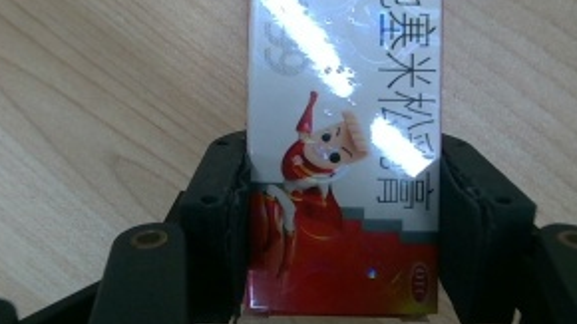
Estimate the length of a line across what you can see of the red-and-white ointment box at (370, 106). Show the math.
Real size ~ 3.9 cm
Opposite edges: (250, 105), (439, 108)
Size in the image = sqrt((439 - 250)**2 + (108 - 105)**2) = 189 px
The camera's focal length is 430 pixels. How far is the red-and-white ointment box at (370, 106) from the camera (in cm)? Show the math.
Distance = focal length * real size / size in the image = 430 * 3.9 / 189 = 8.9 cm
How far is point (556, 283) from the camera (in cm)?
6.2
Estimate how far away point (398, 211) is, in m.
0.09
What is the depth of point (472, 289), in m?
0.07
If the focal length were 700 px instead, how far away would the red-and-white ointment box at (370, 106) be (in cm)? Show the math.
Distance = focal length * real size / size in the image = 700 * 3.9 / 189 = 14.4 cm
